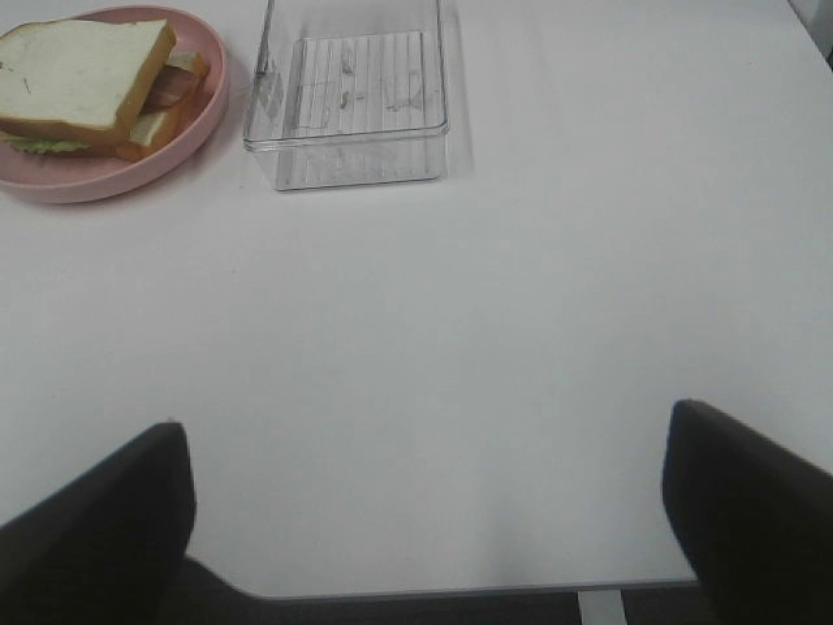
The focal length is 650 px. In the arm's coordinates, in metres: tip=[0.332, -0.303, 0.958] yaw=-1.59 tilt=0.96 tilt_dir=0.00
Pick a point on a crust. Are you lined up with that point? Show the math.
Crust: pixel (35, 129)
Spot straight below the gripper: (417, 622)
Error right in the picture: about -0.256 m
Error up in the picture: about 0.302 m
Picture right, in the arm's axes = (cos(yaw), sin(yaw)) = (cos(-1.59), sin(-1.59)) = (-0.019, -1.000)
Picture up, in the arm's axes = (-sin(yaw), cos(yaw)) = (1.000, -0.019)
Move = error right * picture right + error up * picture up = -0.256 * (-0.019, -1.000) + 0.302 * (1.000, -0.019) = (0.307, 0.250) m
Target = tip + move = (0.332, -0.303) + (0.307, 0.250) = (0.639, -0.053) m
Length of the move = sqrt(0.307^2 + 0.250^2) = 0.396 m
Lined up (within 0.02 m)? 0.396 >= 0.02, so no
